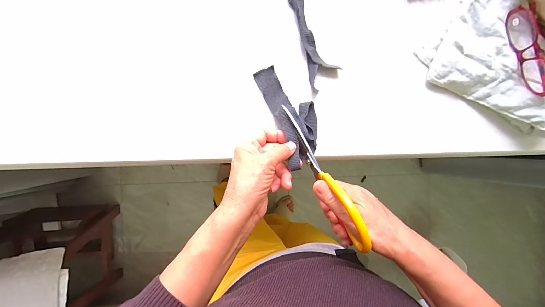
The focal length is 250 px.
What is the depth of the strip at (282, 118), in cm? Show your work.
Endpoints: (262, 69), (301, 169)
Real span ≈ 15.0 cm
Span in the image = √((301 - 262)² + (169 - 69)²) = 107 px
Distance = focal length · real span / span in the image = 250 · 15.0 / 107 = 35.0 cm
